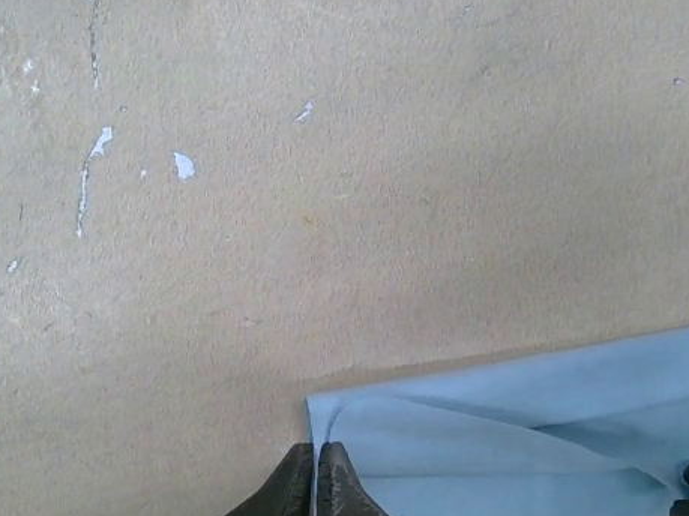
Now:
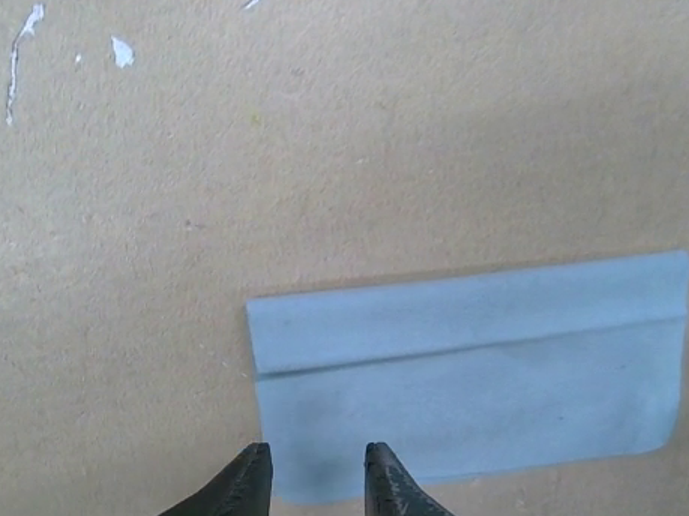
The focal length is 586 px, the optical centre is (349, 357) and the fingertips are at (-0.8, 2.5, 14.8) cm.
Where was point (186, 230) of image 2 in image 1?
[245, 325]
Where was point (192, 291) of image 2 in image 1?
[251, 383]
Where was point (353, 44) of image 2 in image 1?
[397, 146]
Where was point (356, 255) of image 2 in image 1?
[405, 341]
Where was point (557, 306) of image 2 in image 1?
[598, 384]
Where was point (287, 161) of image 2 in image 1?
[338, 256]
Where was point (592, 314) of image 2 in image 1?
[631, 389]
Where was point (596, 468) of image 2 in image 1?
out of view
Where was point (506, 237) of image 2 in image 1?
[545, 317]
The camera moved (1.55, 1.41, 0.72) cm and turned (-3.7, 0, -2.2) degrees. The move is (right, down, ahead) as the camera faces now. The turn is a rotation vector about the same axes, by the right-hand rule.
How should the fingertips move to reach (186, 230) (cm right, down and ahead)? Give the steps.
Match in image 1: (245, 325)
Lens distortion: small
With the camera's turn undone = (245, 325) rotated by (3.7, 0, 2.2) degrees = (246, 283)
Parallax in x = 246 - 186 = 60 px
Pixels from centre = 246 - 349 = -103 px
Depth = (focal length * move right - pixels from centre * move ahead) / parallax = (586 * 1.55 - (-103) * 0.72) / 60 = (908.3 - (-74.16)) / 60 = 982.46 / 60 = 16.4 cm
Right of the camera = (x - centre x) * depth / focal length = (186 - 349) * 16.4 / 586 = -4.6 cm
Down from the camera = (y - centre y) * depth / focal length = (230 - 357) * 16.4 / 586 = -3.6 cm
From the fingertips = (right, down, depth) - fingertips = (-4.6, -3.6, 16.4) - (-0.8, 2.5, 14.8) = (-3.8, -6.1, 1.6) cm
Between the fingers? no
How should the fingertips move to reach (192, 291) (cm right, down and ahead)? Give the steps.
Match in image 1: (251, 383)
Lens distortion: small
With the camera's turn undone = (251, 383) rotated by (3.7, 0, 2.2) degrees = (251, 341)
Parallax in x = 251 - 192 = 59 px
Pixels from centre = 251 - 349 = -98 px
Depth = (focal length * move right - pixels from centre * move ahead) / parallax = (586 * 1.55 - (-98) * 0.72) / 59 = (908.3 - (-70.56)) / 59 = 978.86 / 59 = 16.6 cm
Right of the camera = (x - centre x) * depth / focal length = (192 - 349) * 16.6 / 586 = -4.4 cm
Down from the camera = (y - centre y) * depth / focal length = (291 - 357) * 16.6 / 586 = -1.9 cm
From the fingertips = (right, down, depth) - fingertips = (-4.4, -1.9, 16.6) - (-0.8, 2.5, 14.8) = (-3.6, -4.4, 1.8) cm
Between the fingers? no
